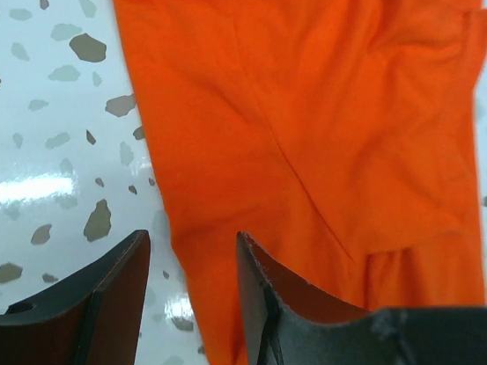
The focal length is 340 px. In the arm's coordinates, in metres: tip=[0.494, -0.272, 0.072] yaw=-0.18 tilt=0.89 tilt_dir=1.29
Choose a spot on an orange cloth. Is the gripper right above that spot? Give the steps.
Orange cloth: at (304, 94)
Going straight down, the gripper lands at: (183, 226)
Error right in the picture ≈ 0.075 m
Error up in the picture ≈ 0.082 m
Picture right, in the arm's axes = (cos(yaw), sin(yaw)) = (cos(-0.18), sin(-0.18)) = (0.984, -0.179)
Picture up, in the arm's axes = (-sin(yaw), cos(yaw)) = (0.179, 0.984)
Move = error right · picture right + error up · picture up = 0.075 · (0.984, -0.179) + 0.082 · (0.179, 0.984) = (0.088, 0.067) m
New position = tip + move = (0.494, -0.272) + (0.088, 0.067) = (0.582, -0.205) m
Distance to move = √(0.088² + 0.067²) = 0.111 m
Lined up (within 0.02 m)? 0.111 ≥ 0.02, so no
